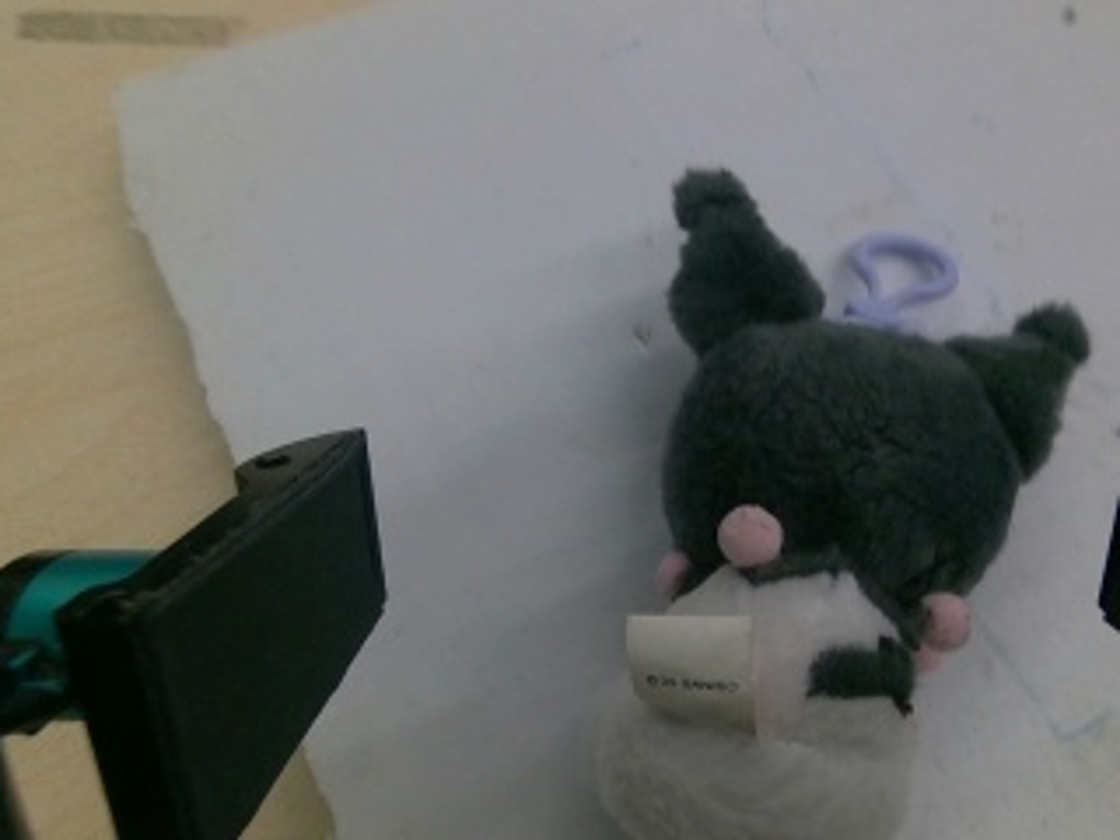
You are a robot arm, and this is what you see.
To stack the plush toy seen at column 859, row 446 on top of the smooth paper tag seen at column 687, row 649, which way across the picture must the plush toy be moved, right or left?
Left.
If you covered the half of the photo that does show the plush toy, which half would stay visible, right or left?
Left.
